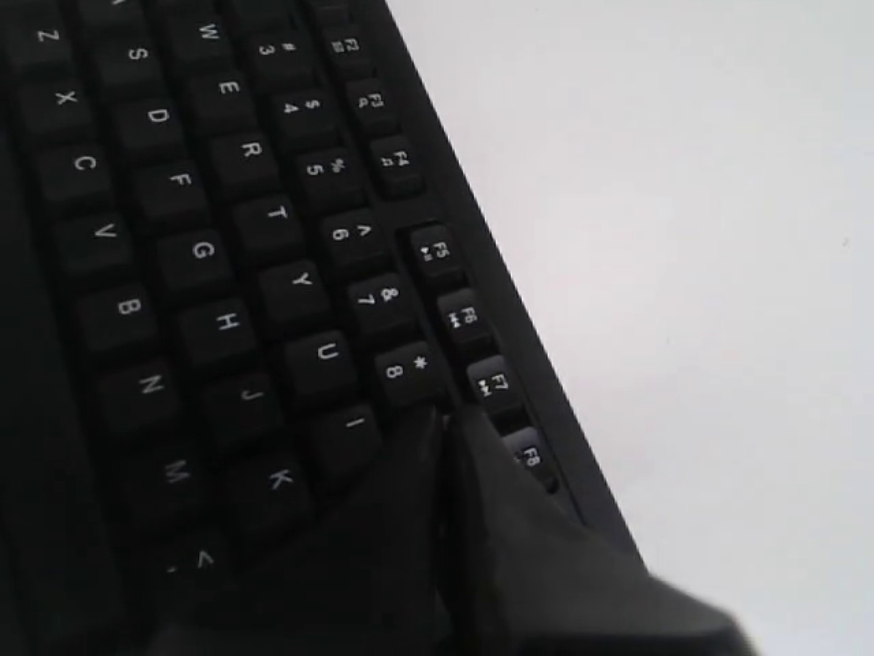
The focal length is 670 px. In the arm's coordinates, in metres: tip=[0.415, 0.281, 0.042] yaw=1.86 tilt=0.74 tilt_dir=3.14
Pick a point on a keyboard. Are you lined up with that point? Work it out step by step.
Keyboard: pixel (253, 267)
Where the gripper would land if lowered straight down: (399, 500)
Gap right in the picture ≈ -0.037 m
Gap up in the picture ≈ 0.053 m
Picture right, in the arm's axes = (cos(yaw), sin(yaw)) = (cos(1.86), sin(1.86)) = (-0.285, 0.958)
Picture up, in the arm's axes = (-sin(yaw), cos(yaw)) = (-0.958, -0.285)
Move = gap right * picture right + gap up * picture up = -0.037 * (-0.285, 0.958) + 0.053 * (-0.958, -0.285) = (-0.040, -0.051) m
Target = tip + move = (0.415, 0.281) + (-0.040, -0.051) = (0.375, 0.230) m
Distance to move = sqrt((-0.040)^2 + (-0.051)^2) = 0.065 m
Lined up (within 0.02 m)? 0.065 >= 0.02, so no
